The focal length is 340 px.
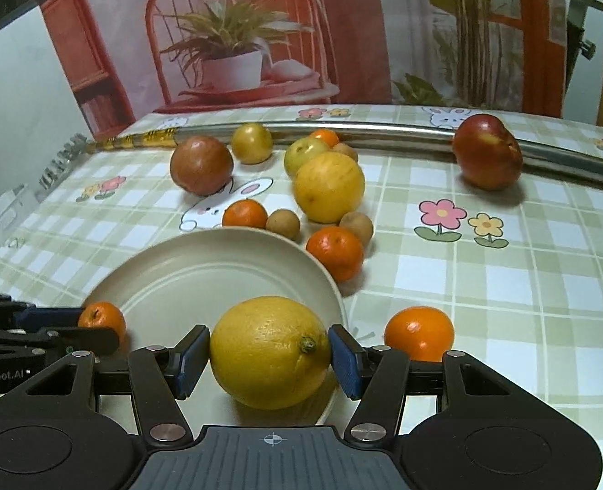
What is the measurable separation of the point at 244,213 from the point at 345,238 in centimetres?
8.8

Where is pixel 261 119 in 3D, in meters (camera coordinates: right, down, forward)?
(-0.056, -0.186, 0.483)

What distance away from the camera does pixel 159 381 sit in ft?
0.236

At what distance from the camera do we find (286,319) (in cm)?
12.5

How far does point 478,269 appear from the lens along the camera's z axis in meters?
0.222

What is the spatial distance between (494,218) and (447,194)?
0.051 metres

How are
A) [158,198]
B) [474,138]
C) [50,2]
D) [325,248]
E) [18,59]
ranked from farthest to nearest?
[18,59], [50,2], [158,198], [474,138], [325,248]

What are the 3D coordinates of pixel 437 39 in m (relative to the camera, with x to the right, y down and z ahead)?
(0.267, -0.389, 0.527)

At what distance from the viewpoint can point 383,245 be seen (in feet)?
0.842

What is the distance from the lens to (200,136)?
325 millimetres

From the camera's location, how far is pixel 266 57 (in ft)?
2.098

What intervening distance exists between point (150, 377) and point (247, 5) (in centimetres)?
70.8

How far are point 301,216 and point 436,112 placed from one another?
28.0 cm

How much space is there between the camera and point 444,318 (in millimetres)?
170

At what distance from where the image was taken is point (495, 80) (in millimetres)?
540

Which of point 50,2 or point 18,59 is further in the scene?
point 18,59

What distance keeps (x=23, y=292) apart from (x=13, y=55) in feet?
4.137

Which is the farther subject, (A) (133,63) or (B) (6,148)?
(B) (6,148)

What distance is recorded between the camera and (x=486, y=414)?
0.194ft

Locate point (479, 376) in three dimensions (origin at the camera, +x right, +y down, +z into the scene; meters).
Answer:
(0.047, 0.034, 0.076)

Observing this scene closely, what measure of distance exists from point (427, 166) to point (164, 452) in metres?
0.335

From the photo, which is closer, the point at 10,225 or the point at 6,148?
the point at 10,225

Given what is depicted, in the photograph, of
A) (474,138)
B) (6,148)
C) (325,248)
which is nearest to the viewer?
(325,248)
